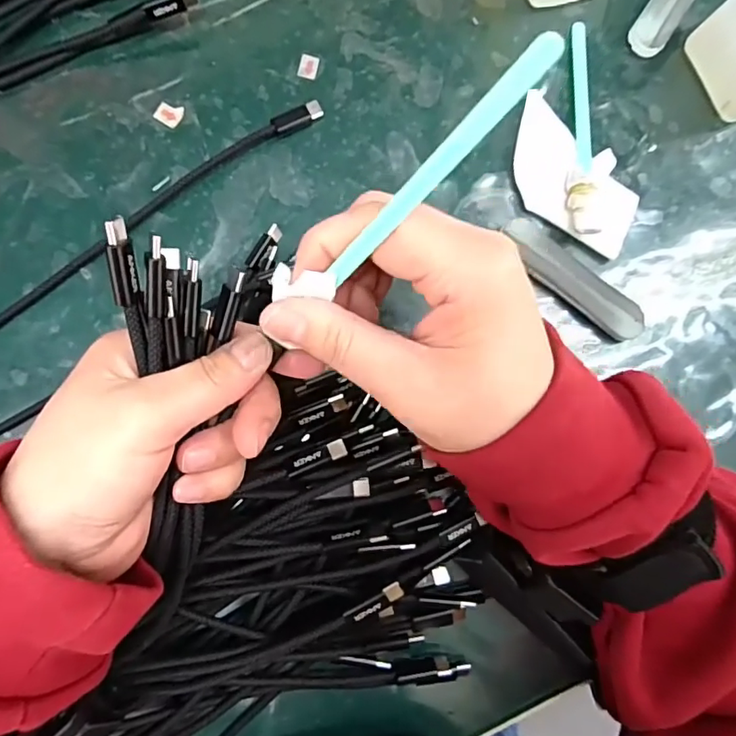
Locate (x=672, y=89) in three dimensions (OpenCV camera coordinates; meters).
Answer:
(0.164, -0.150, 0.289)

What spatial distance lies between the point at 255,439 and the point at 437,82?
21.1 centimetres

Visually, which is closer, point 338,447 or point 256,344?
point 256,344

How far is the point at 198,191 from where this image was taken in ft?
0.853

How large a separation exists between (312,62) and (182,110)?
7.1 centimetres

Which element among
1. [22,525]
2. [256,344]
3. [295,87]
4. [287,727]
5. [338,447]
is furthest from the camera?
[295,87]

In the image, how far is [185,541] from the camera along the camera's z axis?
0.658 ft

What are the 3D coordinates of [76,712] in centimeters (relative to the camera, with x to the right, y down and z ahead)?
(-10.3, 12.2, 18.2)

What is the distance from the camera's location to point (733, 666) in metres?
0.190

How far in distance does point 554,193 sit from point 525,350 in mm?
143

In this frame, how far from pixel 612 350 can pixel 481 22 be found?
0.187 meters

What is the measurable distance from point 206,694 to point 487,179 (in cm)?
27.6

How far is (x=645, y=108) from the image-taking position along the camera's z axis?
0.286 metres

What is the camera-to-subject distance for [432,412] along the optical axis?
165 mm

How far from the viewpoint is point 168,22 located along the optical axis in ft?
0.875

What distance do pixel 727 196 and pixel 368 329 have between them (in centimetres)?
23.9

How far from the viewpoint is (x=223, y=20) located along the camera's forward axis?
270mm

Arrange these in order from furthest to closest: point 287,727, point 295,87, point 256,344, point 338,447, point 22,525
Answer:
point 295,87
point 287,727
point 338,447
point 256,344
point 22,525

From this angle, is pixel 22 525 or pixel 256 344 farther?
pixel 256 344

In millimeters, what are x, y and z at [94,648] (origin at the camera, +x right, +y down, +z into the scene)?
(-87, 89, 164)

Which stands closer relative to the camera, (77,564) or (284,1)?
(77,564)

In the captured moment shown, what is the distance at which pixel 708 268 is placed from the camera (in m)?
0.280

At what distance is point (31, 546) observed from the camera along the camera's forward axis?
154mm
